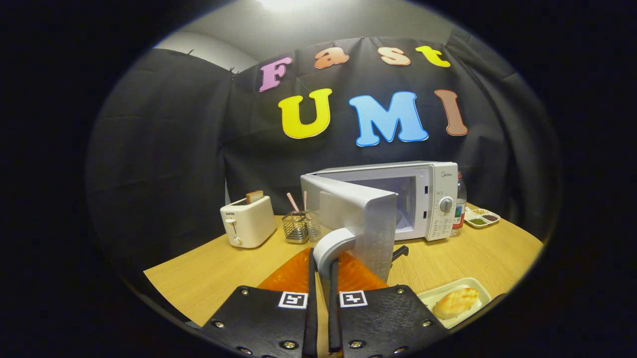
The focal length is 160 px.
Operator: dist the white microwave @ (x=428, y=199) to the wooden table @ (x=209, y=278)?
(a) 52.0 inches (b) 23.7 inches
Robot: (b) 23.7 inches
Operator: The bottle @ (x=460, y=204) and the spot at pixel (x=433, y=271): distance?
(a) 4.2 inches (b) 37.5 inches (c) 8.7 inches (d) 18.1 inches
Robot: (c) 8.7 inches
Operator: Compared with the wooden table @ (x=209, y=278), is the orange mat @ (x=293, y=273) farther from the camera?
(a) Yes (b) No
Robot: (b) No
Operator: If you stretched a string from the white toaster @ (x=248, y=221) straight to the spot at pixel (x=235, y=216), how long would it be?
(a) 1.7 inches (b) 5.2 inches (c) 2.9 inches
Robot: (a) 1.7 inches
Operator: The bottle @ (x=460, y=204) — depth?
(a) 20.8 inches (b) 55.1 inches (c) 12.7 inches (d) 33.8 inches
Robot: (c) 12.7 inches
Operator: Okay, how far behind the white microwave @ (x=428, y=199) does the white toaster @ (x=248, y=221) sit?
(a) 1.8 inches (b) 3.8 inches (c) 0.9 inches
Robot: (b) 3.8 inches
